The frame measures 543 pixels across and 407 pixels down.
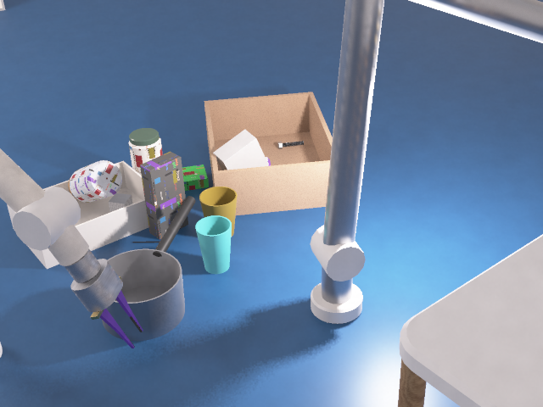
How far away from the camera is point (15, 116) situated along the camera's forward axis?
7.523ft

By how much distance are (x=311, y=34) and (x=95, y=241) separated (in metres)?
1.442

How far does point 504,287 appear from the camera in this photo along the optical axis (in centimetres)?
81.3

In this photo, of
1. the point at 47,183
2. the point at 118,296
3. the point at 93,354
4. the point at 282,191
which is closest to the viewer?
the point at 118,296

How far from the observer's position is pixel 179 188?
1697mm

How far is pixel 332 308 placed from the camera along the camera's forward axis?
1.441 meters

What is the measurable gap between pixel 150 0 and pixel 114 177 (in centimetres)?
172.9

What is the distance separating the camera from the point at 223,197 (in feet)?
5.636

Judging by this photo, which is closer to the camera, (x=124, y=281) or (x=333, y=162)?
(x=333, y=162)

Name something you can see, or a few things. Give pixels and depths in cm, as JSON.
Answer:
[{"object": "cup", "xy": [215, 243], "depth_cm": 154.7}]

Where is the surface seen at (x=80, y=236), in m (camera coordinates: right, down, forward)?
(-0.275, 0.047, 1.084)

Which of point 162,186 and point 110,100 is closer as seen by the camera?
point 162,186

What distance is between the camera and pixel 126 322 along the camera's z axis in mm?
1408

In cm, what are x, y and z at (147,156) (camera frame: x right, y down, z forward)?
(-30.0, -11.4, 181.9)

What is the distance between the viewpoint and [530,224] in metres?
1.717

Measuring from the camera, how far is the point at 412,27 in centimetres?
283.5

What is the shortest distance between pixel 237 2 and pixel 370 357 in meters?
2.130

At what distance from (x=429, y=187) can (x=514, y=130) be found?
1.353 feet
